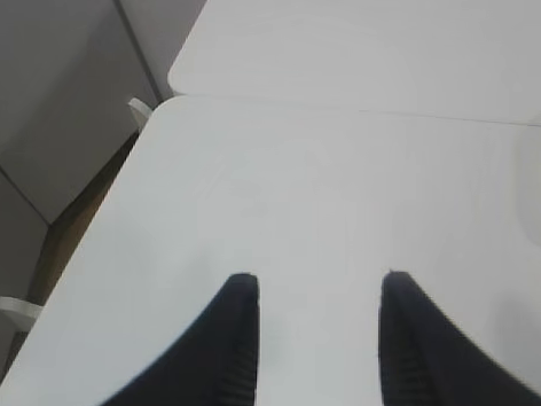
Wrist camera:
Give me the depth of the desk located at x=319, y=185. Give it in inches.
16.3 in
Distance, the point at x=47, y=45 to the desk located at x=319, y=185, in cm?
83.0 cm
